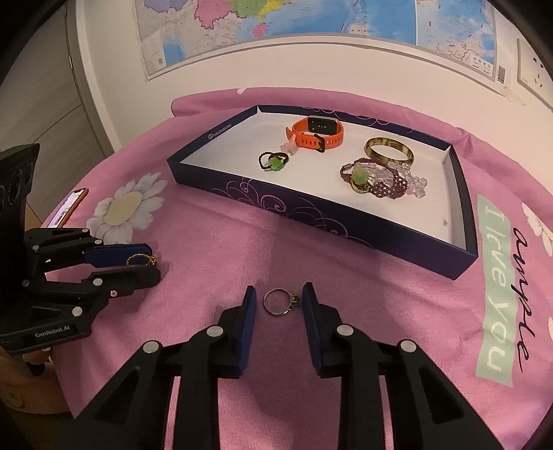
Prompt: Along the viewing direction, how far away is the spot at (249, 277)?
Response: approximately 14.0 cm

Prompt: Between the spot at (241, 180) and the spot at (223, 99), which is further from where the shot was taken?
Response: the spot at (223, 99)

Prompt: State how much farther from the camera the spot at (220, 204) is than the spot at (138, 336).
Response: approximately 7.6 cm

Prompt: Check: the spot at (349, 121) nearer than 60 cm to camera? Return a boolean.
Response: true

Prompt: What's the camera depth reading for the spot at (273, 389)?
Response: approximately 9.3 cm

